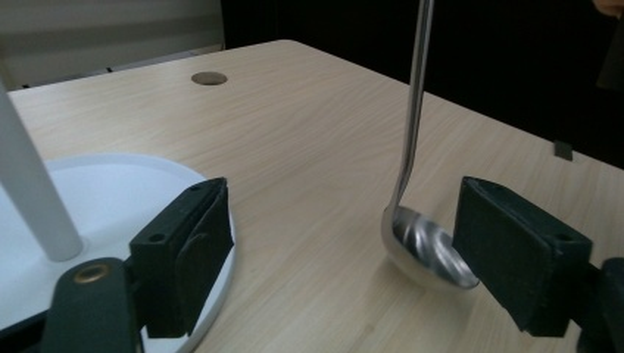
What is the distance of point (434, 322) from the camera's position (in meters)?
0.21

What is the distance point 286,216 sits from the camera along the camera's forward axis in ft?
0.86

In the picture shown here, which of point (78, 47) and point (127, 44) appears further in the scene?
point (127, 44)

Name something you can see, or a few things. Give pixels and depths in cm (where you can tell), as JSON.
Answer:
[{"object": "small dark disc", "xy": [209, 77], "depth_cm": 45.4}, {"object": "steel bowl", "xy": [423, 244]}]

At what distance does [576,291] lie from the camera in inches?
2.58

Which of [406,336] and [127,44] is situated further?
[127,44]

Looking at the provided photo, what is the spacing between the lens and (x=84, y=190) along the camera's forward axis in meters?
0.24

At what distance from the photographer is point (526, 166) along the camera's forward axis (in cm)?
37.3

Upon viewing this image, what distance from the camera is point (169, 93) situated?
1.312 ft

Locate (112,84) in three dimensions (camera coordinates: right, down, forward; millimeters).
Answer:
(-252, -117, 401)

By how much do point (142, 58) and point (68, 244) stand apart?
150.2 centimetres

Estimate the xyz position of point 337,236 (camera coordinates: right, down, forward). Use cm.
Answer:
(2.0, 4.7, 25.4)

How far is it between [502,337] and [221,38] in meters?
1.86

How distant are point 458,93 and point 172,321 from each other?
110.4 centimetres

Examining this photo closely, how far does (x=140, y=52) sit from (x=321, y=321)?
1.58 m

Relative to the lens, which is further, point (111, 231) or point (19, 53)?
point (19, 53)

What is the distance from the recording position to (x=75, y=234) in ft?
0.64

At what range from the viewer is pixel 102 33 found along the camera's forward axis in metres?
1.26
